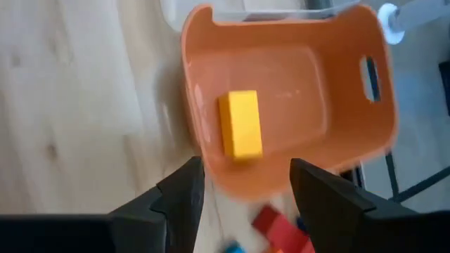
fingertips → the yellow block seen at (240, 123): 0.11 m
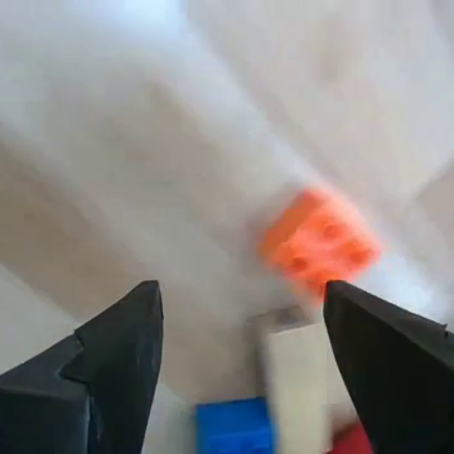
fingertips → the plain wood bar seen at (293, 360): 0.08 m
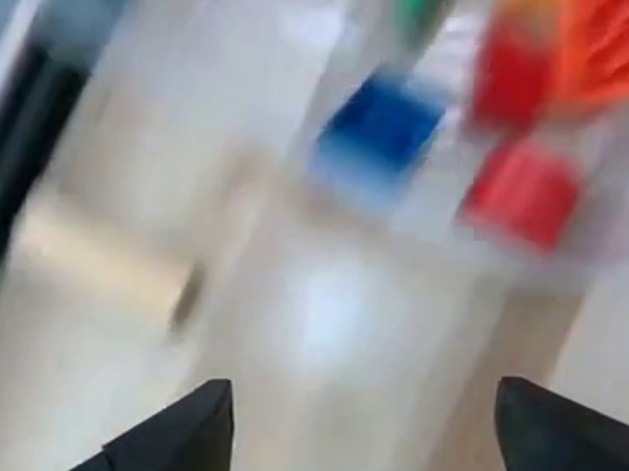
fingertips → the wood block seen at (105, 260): 0.16 m
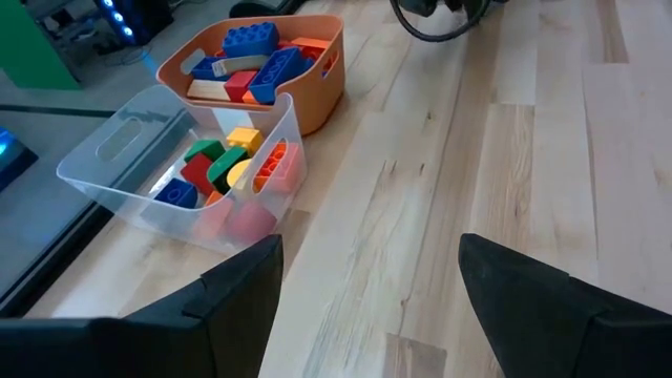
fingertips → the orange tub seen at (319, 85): 0.28 m
